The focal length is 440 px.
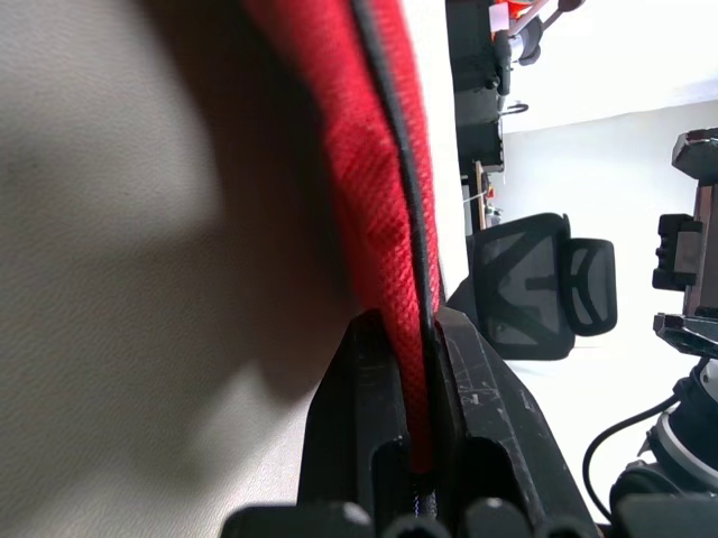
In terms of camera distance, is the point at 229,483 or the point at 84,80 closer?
the point at 84,80

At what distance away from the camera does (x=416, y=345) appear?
0.07 metres

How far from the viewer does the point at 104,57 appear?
0.07m

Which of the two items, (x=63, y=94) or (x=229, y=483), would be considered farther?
(x=229, y=483)

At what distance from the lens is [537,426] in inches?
2.45

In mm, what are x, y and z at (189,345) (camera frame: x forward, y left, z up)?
(87, 34, -15)

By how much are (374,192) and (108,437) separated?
60 mm

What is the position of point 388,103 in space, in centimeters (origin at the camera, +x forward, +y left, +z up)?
(6.2, -0.4, 2.4)

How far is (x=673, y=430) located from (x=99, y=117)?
352 mm

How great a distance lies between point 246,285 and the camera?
10.0 centimetres

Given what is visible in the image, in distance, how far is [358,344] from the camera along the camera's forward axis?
0.07m

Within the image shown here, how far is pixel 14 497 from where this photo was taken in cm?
6.1

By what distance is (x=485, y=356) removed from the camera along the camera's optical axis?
70 mm

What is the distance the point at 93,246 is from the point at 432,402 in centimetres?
6.1

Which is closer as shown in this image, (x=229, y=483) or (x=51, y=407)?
(x=51, y=407)

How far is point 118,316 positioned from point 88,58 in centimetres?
4.2

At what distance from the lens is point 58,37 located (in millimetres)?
66

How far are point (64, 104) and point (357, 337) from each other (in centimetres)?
5.8

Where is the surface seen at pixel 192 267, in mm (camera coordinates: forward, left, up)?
(87, 33, 1)

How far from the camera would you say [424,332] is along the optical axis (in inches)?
2.88

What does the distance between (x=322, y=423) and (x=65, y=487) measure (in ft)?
0.14
